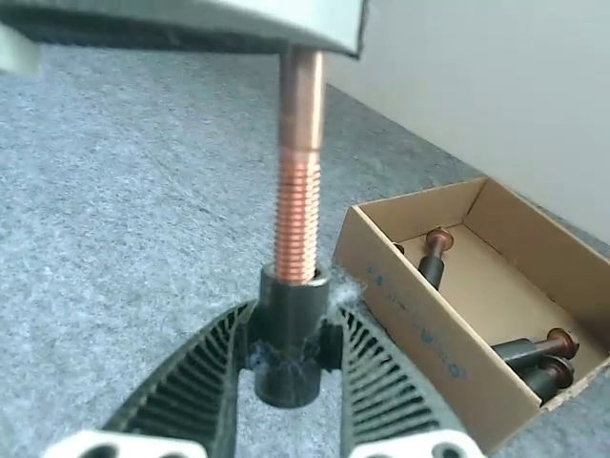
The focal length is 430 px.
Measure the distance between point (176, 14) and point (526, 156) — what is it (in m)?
0.450

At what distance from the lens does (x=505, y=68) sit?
1.419 feet

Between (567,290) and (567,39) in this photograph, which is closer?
(567,290)

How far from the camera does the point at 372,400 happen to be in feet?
0.288

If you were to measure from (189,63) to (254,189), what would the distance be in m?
0.276

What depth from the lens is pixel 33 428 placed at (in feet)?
0.627

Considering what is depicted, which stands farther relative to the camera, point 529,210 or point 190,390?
point 529,210

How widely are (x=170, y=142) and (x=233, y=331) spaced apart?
32.7 cm

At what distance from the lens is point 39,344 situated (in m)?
0.222

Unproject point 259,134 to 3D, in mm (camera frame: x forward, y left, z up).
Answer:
(447, 59, 99)

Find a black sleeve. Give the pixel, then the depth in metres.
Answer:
(291, 334), 0.108 metres

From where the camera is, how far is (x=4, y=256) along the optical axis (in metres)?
0.259

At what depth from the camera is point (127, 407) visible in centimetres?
8.2

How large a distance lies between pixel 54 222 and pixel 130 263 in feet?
0.207

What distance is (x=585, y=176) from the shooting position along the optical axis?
0.413 m

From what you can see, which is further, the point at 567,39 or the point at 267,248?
the point at 567,39

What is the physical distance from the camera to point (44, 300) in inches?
9.54

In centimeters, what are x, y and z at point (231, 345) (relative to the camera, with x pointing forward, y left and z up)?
(10.3, 2.0, -2.8)
